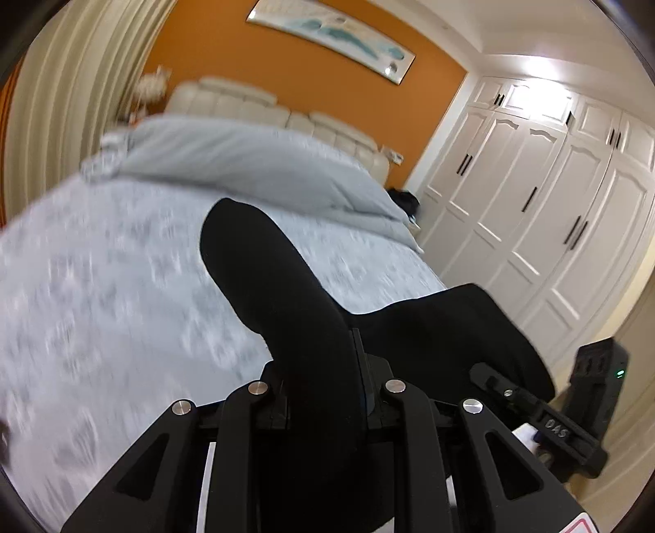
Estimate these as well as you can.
Q: Is the spot at pixel (x=520, y=129) nearer to the point the photo was taken from than the rumpled grey duvet seen at (x=254, y=164)? (yes/no)
A: No
Q: how far is the spot at pixel (x=396, y=426) from the rumpled grey duvet seen at (x=254, y=164) in real life
A: 98.9 cm
Q: Can you tell how far the spot at pixel (x=450, y=141) is from the camera?
A: 209.0 cm
Q: Between the spot at pixel (x=396, y=426) and the spot at pixel (x=277, y=213), how much farther out is the latter?
A: 92.2 cm
Q: What distance separates the spot at pixel (x=188, y=160) from the spot at pixel (x=277, y=213)?
A: 42.6 cm
Q: Is distance camera to the spot at pixel (x=504, y=294) smaller than 340 cm? (yes/no)
A: Yes
Q: Where along the depth axis is the spot at pixel (x=188, y=160), counting from the camera?
A: 76.6 cm
